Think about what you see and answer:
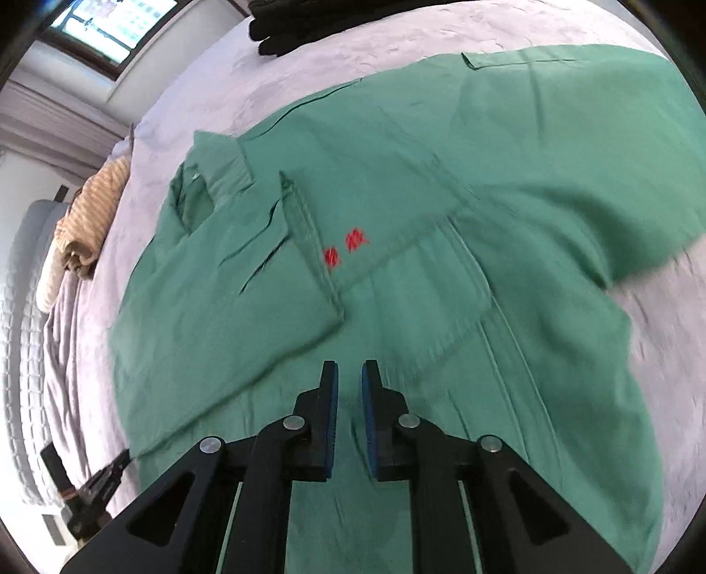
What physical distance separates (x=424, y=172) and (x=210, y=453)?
0.526 ft

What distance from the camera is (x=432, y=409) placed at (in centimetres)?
11.4

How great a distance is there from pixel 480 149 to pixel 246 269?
0.547 feet

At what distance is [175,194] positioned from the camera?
250mm

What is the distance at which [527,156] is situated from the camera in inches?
4.51

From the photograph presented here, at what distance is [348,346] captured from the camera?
13.8 centimetres

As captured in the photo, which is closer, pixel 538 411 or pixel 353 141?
pixel 538 411

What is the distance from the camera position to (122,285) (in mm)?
323

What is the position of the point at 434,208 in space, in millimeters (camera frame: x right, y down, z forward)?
(46, -49, 132)

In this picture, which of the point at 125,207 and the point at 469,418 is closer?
the point at 469,418

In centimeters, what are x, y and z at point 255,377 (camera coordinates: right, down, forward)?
(-5.7, 4.8, 15.9)

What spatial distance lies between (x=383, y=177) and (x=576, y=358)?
0.456 ft

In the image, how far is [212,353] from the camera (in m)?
0.18

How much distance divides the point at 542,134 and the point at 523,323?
11.9 centimetres

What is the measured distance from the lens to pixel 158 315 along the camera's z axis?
22.5 cm

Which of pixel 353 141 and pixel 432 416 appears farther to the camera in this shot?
pixel 353 141

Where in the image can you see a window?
(110, 27)

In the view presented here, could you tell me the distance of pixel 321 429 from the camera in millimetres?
77
